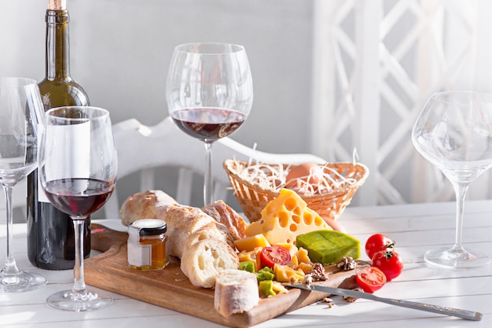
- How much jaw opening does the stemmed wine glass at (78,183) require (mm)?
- 74 mm.
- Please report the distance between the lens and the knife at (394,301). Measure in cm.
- 124.3 cm.
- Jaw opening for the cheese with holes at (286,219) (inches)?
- 3.4 in.
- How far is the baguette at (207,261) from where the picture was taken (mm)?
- 1262 mm.
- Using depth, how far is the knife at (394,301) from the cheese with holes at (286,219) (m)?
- 0.196 m.
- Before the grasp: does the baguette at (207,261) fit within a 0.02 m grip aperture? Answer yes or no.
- No.
